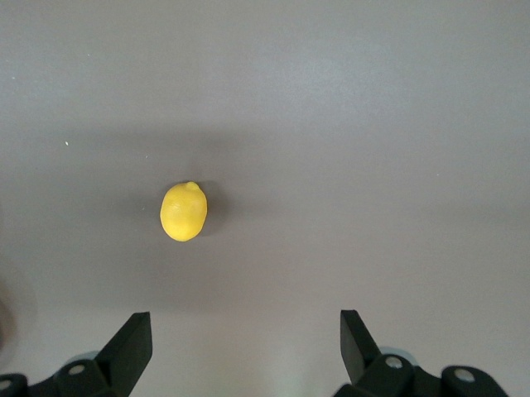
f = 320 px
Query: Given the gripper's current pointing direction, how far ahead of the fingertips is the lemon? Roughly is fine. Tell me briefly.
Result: The gripper's remaining advance to be level with the lemon is 29 centimetres.
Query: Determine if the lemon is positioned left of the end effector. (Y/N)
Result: Y
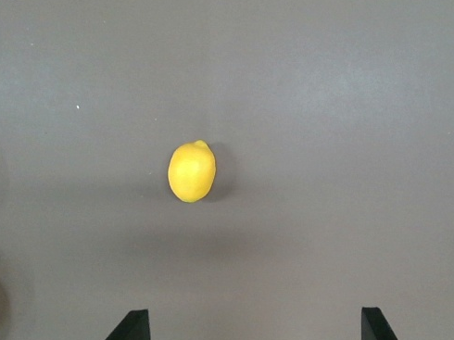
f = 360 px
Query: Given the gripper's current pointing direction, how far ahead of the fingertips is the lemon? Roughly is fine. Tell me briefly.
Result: The gripper's remaining advance to be level with the lemon is 34 centimetres.
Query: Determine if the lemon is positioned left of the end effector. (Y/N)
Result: Y
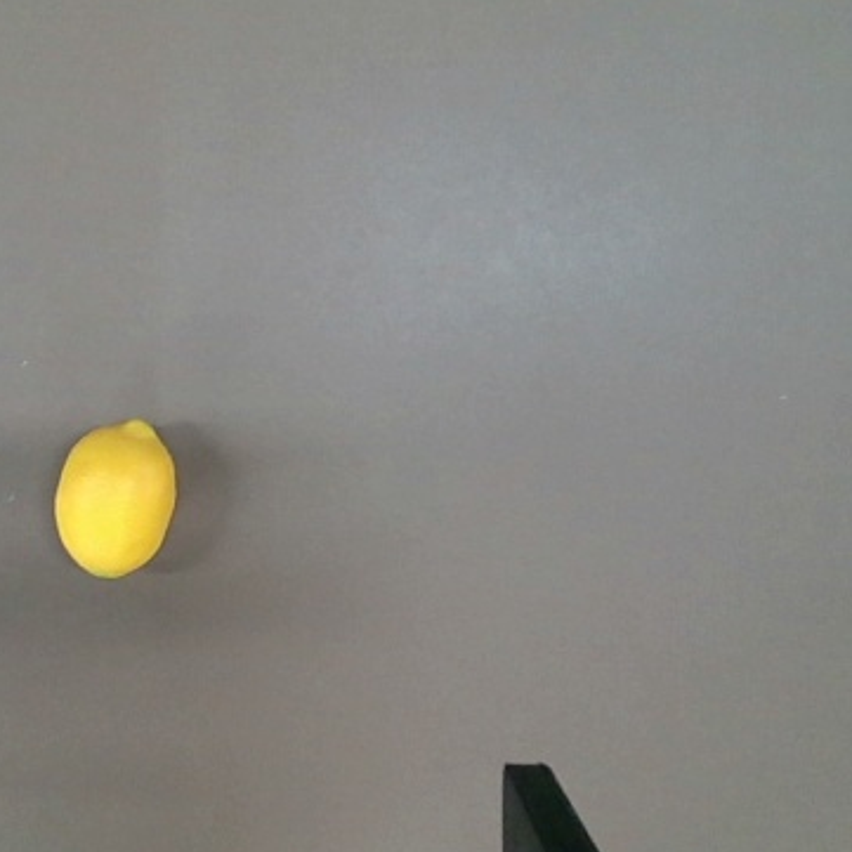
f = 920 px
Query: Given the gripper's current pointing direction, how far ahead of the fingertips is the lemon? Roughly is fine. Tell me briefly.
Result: The gripper's remaining advance to be level with the lemon is 33 centimetres.
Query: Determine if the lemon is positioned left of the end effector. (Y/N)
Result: Y
